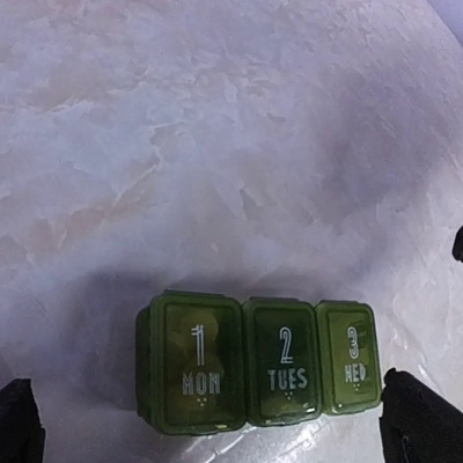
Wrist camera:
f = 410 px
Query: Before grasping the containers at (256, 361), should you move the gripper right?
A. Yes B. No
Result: A
